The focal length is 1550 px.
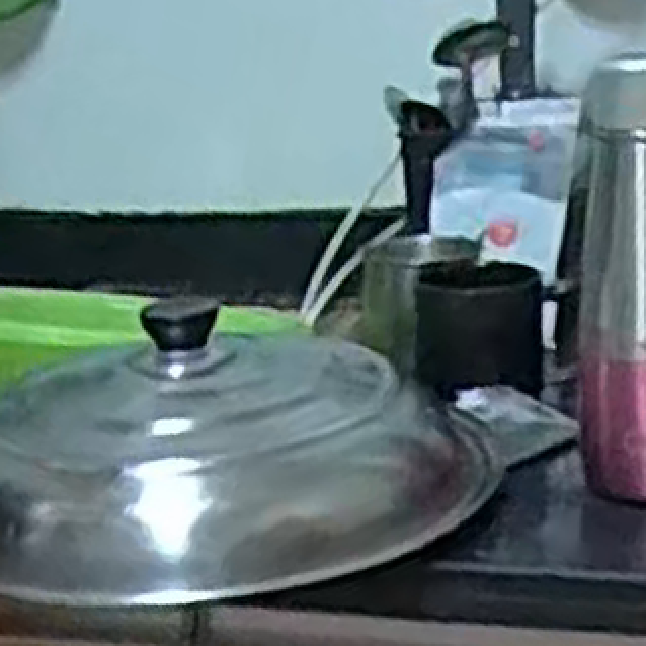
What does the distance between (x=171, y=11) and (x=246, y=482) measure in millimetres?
719

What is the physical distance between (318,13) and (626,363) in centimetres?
69.2

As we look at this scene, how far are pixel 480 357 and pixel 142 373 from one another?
0.24 meters

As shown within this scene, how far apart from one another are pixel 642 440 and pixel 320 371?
17.2 centimetres

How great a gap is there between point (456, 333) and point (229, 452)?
219mm

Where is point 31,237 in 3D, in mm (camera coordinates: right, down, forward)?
(-255, -74, 1340)

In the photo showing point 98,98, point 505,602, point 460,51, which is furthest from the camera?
point 98,98

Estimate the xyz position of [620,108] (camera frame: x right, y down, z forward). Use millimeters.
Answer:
(144, -104, 761)

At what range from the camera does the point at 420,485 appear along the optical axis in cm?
79.9

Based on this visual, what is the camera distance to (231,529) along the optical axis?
76.1 cm

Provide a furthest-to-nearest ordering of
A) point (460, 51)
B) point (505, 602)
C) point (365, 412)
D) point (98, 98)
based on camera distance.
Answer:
point (98, 98)
point (460, 51)
point (365, 412)
point (505, 602)

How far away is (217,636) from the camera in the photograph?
2.622 feet

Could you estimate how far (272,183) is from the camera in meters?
1.41

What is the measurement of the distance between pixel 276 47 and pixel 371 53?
8.6 centimetres

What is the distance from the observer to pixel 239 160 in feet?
4.60

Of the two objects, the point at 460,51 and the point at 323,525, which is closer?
the point at 323,525

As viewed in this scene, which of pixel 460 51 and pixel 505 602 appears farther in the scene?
pixel 460 51

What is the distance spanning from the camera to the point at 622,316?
0.79 metres

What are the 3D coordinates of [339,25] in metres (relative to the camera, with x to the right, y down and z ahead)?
(0.014, -0.268, 1.398)

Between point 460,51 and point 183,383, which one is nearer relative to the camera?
point 183,383

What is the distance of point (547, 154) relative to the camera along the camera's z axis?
1.11m

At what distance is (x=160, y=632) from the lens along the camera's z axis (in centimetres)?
80.0

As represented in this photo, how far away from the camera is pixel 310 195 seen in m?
1.41
